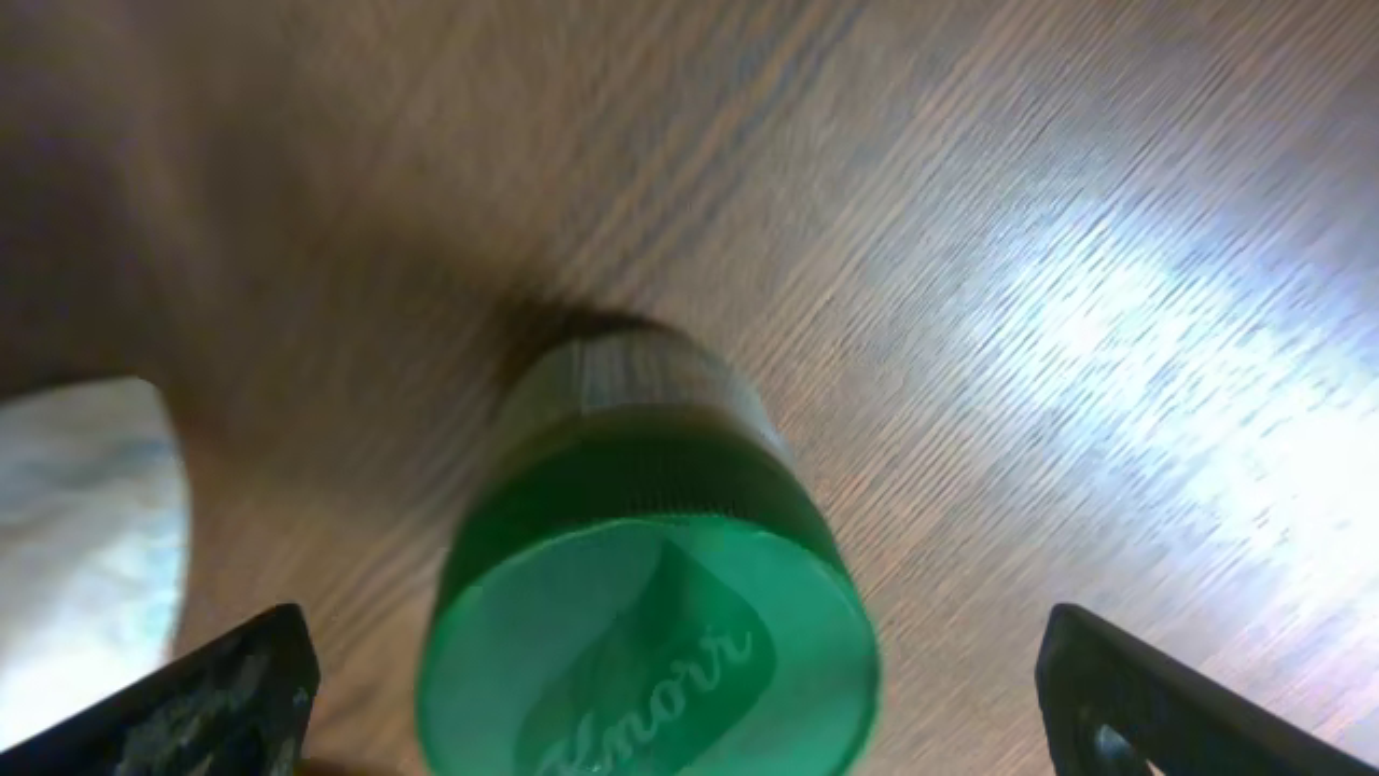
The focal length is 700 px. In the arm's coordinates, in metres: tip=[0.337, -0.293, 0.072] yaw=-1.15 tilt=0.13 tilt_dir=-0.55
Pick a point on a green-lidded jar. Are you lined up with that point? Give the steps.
Green-lidded jar: pixel (653, 636)
Going straight down, the gripper lands at: (681, 642)
Offset right in the image ≈ -0.004 m
Offset up in the image ≈ 0.002 m
Image right, in the arm's axes = (cos(yaw), sin(yaw)) = (cos(-1.15), sin(-1.15)) = (0.408, -0.913)
Image up, in the arm's axes = (-sin(yaw), cos(yaw)) = (0.913, 0.408)
Move = offset right · image right + offset up · image up = -0.004 · (0.408, -0.913) + 0.002 · (0.913, 0.408) = (0.000, 0.004) m
Target = tip + move = (0.337, -0.293) + (0.000, 0.004) = (0.337, -0.289) m
Length of the move = √(0.000² + 0.004²) = 0.004 m
Lined up (within 0.02 m)? 0.004 < 0.02, so yes
